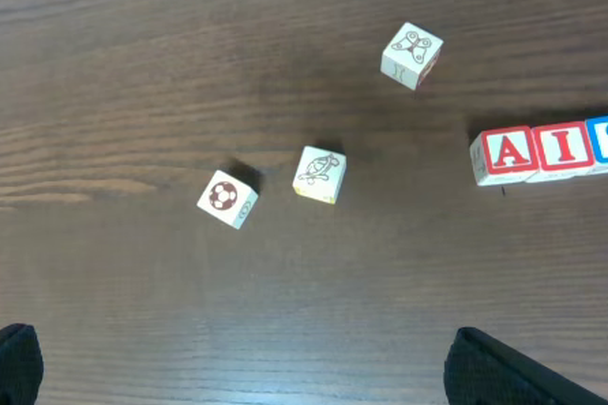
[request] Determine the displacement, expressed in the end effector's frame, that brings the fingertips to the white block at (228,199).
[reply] 0.8 cm to the left; 7.1 cm down; 21.1 cm forward
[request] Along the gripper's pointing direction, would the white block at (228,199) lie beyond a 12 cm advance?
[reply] Yes
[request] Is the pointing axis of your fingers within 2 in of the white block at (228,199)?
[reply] No
